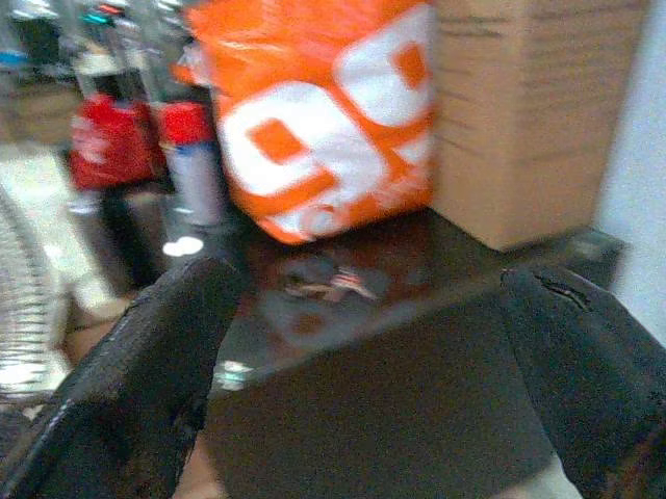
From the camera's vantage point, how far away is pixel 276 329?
1.505 feet

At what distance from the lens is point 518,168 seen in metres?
0.488

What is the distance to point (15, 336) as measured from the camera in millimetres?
487

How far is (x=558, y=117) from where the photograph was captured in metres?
0.471

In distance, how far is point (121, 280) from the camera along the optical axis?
3.837 feet

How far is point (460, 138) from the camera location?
1.819 feet

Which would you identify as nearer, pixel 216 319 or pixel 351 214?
pixel 216 319

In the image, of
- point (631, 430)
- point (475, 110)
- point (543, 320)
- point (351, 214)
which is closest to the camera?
point (631, 430)

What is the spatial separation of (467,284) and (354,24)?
32.9 centimetres

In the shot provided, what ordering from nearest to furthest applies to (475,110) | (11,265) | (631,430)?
(631,430) < (11,265) < (475,110)

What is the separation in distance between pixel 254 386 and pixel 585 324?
0.372m

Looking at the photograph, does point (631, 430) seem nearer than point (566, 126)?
Yes

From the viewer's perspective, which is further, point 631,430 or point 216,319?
point 216,319

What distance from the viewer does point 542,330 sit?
8.1cm

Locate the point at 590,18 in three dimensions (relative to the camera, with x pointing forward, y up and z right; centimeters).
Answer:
(42.4, 23.2, 25.7)

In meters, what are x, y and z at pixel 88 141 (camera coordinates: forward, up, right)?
(1.039, 0.262, -0.609)

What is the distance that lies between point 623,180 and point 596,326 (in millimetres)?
580

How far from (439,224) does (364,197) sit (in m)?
0.121

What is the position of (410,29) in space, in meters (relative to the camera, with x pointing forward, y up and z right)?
(0.515, 0.267, 0.092)

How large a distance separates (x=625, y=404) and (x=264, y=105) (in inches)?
19.91

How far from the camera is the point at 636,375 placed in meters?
0.061

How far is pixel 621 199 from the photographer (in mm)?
549

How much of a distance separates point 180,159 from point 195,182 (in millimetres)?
39
